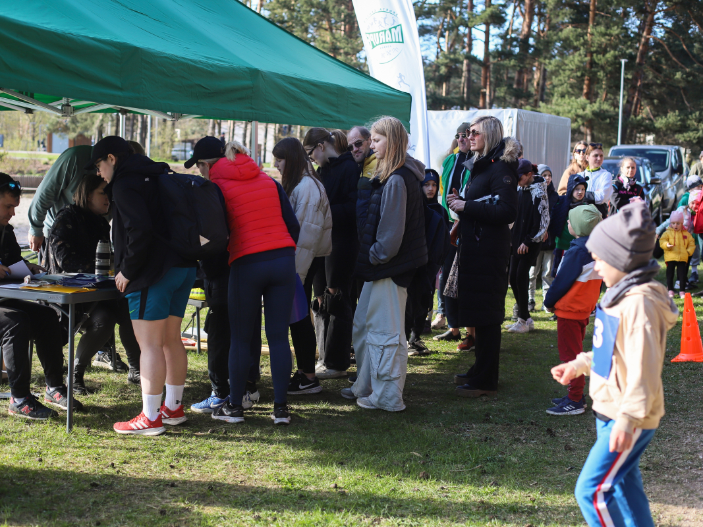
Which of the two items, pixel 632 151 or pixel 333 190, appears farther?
pixel 632 151

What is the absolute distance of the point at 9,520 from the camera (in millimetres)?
2816

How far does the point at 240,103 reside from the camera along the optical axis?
14.4 feet

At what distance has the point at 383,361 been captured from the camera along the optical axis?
4.41 m

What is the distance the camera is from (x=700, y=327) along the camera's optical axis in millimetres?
7123

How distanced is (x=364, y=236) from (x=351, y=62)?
93.6 feet

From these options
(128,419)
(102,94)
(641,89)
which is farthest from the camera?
(641,89)

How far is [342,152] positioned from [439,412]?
2102mm

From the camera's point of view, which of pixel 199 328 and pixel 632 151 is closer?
pixel 199 328

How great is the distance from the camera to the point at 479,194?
15.4ft

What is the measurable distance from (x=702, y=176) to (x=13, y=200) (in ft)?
34.2

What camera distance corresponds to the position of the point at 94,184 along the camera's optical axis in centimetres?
474

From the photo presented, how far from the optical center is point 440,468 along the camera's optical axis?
11.6 feet

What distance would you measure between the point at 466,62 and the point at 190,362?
29.8 meters

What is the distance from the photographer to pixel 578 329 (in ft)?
14.7

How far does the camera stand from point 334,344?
5.26 m

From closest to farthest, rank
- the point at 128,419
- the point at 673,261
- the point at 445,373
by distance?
the point at 128,419 < the point at 445,373 < the point at 673,261

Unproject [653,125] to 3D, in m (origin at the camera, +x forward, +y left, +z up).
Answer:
(29.06, -13.37, 6.10)

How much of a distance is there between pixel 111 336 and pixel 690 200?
8.20 metres

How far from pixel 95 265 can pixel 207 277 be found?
3.48ft

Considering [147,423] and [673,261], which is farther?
[673,261]

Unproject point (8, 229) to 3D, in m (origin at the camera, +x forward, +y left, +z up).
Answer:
(4.46, 2.34, 0.23)

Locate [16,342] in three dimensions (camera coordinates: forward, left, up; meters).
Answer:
(4.00, 2.05, -0.48)
